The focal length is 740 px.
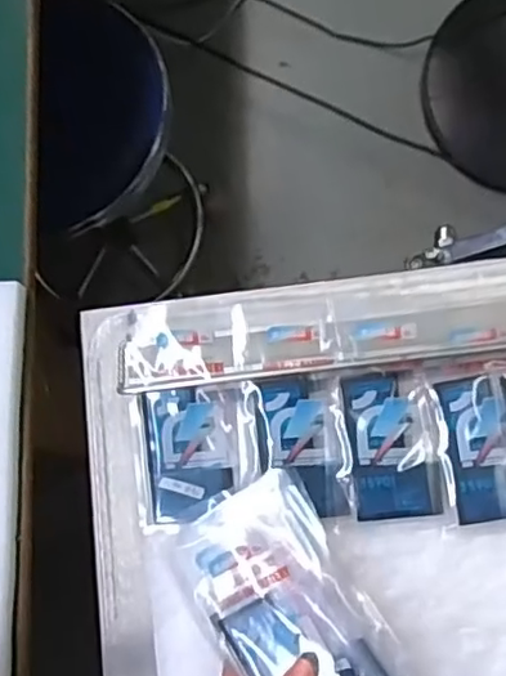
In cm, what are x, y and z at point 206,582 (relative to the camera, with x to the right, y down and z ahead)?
(-3.1, 16.6, 48.4)

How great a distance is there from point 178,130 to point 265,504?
0.958 meters

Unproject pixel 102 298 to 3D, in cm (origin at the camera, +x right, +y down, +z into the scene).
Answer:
(-25.3, -6.3, 125.0)

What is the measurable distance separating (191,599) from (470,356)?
0.860ft

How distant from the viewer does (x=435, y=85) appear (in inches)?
53.74

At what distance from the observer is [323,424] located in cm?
53.9

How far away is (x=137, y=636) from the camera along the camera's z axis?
54.2 cm

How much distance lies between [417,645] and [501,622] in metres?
0.060

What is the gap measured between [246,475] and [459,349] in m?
0.177

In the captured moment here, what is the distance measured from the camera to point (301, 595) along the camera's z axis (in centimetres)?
48.1

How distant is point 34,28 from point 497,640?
0.600 metres

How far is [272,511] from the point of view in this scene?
0.510 metres

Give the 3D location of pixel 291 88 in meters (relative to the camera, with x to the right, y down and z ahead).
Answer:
(0.061, -0.409, 1.319)

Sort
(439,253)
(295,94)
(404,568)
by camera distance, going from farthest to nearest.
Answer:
(295,94)
(439,253)
(404,568)

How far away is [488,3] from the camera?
52.63 inches

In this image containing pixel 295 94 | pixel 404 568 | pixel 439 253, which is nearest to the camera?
pixel 404 568

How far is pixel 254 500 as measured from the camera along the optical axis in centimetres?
51.7

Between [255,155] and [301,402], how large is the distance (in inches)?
34.38

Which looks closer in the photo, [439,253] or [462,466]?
[462,466]

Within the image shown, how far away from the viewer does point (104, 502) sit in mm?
571

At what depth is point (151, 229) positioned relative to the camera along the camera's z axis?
1247 millimetres

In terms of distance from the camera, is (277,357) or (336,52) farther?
(336,52)

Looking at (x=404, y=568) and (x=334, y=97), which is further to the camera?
(x=334, y=97)
